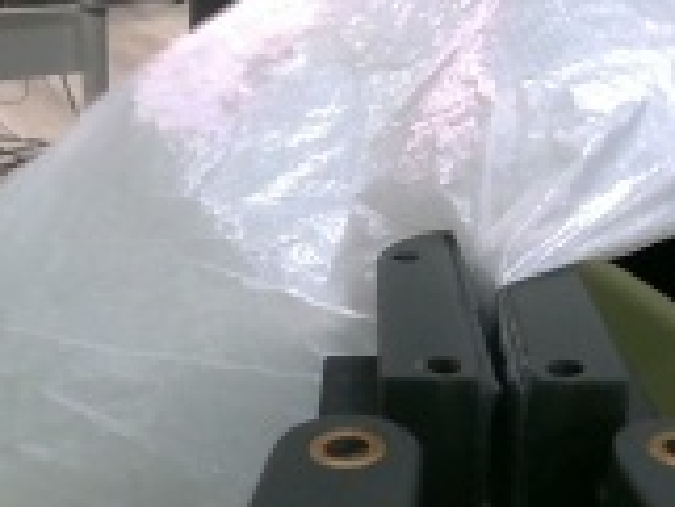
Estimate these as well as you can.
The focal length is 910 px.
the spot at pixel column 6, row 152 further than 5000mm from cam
No
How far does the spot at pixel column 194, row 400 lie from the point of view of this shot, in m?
The depth is 0.13m.
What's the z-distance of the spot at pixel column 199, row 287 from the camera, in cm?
Close to 13cm.
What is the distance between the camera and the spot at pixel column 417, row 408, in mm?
I'd estimate 83mm.
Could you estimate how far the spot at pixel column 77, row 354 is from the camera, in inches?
The spot at pixel column 77, row 354 sits about 5in away.
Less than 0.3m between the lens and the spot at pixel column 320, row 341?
Yes
